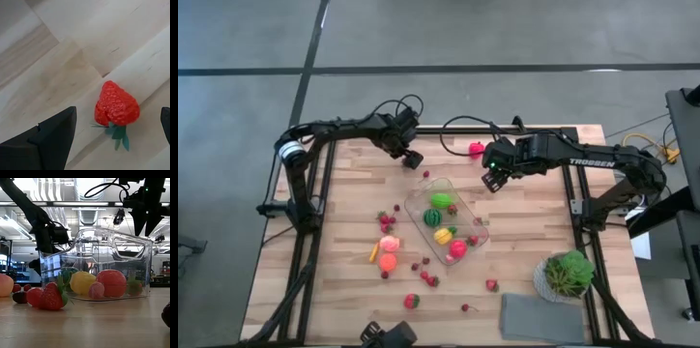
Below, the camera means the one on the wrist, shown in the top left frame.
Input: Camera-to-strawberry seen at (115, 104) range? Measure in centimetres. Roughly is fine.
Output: About 11 cm from the camera.
